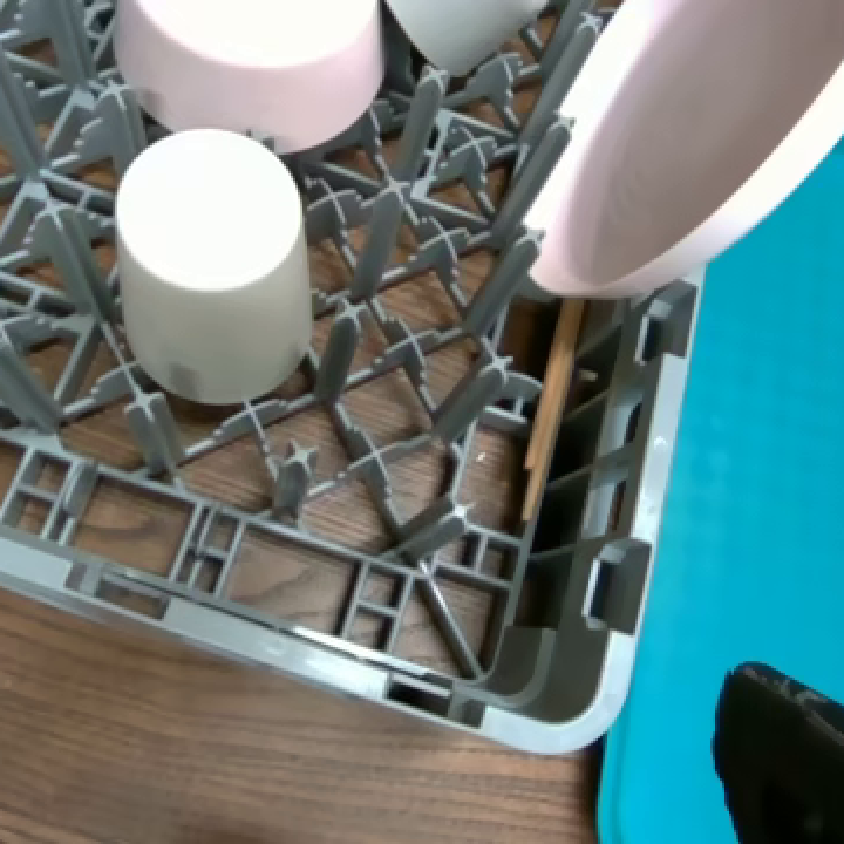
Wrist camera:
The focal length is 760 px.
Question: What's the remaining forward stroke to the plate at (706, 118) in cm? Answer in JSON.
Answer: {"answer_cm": 25.2}

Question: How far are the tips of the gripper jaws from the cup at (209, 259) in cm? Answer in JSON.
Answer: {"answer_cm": 16.3}

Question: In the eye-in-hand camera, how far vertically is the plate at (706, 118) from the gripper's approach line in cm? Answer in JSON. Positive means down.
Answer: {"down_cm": -4.9}

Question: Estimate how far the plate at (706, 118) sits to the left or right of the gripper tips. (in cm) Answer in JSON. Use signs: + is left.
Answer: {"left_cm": -13.8}

